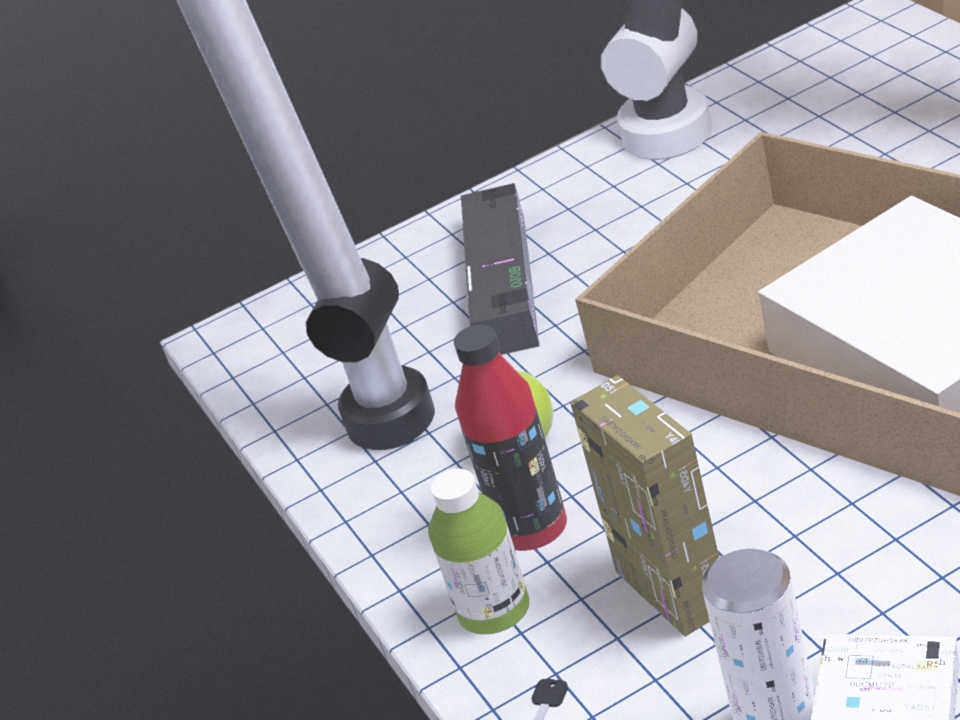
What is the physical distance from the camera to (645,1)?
166.5 cm

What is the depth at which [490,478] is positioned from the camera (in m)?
1.334

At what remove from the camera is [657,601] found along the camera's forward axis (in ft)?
4.196

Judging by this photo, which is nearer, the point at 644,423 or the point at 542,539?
the point at 644,423

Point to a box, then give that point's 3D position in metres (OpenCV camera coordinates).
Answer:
(878,306), at (0.299, -0.040, 1.395)

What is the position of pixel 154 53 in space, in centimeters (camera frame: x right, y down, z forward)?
(-78.9, -74.3, 451.3)

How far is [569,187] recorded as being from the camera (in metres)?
1.756

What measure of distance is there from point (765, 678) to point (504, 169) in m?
2.630

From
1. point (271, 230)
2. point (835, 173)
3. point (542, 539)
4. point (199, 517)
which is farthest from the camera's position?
point (271, 230)

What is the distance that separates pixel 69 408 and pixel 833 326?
2241 millimetres

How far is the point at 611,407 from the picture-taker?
122.1 cm

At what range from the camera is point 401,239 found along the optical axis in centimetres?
175.4

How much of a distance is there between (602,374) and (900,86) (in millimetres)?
469

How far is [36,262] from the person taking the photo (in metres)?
3.840

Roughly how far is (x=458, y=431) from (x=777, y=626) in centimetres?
45.6

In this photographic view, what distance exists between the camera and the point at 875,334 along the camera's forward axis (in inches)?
53.93

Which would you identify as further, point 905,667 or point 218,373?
point 218,373

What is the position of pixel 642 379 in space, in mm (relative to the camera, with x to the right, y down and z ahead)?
(129, 16, 1481)
